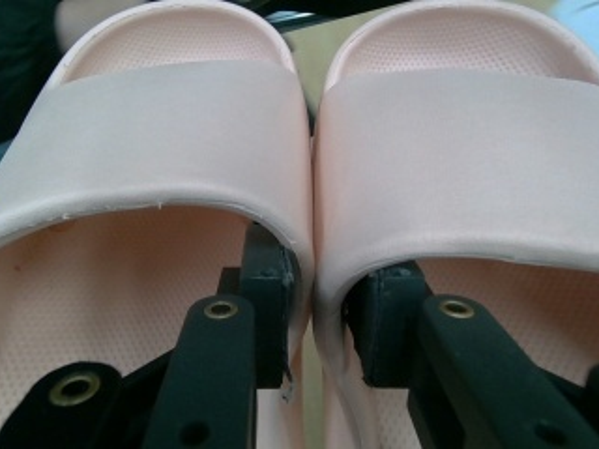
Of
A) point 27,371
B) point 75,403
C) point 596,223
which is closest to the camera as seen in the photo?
point 75,403

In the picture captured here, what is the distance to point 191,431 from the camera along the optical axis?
0.146 ft

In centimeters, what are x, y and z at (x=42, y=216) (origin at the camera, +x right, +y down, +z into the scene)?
(-5.0, -0.2, 7.6)

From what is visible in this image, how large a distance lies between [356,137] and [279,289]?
0.045 meters

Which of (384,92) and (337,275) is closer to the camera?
(337,275)

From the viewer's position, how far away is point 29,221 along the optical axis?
76 millimetres

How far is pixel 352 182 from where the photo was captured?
92 mm

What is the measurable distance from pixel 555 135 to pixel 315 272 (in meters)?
0.060

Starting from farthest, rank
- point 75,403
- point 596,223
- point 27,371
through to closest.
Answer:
1. point 27,371
2. point 596,223
3. point 75,403

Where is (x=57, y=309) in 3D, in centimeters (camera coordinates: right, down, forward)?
(-7.1, 2.5, 11.6)

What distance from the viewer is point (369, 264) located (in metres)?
0.077

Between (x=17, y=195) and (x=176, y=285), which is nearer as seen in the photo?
(x=17, y=195)

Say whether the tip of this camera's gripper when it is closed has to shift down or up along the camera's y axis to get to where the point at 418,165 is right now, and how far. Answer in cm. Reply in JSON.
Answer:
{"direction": "up", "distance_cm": 1.9}

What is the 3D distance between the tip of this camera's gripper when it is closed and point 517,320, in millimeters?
67

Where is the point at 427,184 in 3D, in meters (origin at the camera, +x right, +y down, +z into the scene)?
(0.025, -0.008, 0.082)

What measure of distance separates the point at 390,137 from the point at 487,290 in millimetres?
68

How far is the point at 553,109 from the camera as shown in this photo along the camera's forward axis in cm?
9.8

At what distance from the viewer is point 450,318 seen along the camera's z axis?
2.64 inches

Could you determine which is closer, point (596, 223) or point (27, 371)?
point (596, 223)

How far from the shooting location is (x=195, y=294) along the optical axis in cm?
14.2

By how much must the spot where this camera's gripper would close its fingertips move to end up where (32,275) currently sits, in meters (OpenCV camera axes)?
(-0.082, 0.009, 0.003)

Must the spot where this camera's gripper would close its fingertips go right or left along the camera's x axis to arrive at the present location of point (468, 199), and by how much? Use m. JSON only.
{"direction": "right", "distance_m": 0.028}

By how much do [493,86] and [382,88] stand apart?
2.8 cm

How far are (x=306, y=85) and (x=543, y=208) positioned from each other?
0.372 meters

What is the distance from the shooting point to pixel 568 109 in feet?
0.321

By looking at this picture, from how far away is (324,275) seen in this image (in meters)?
0.085
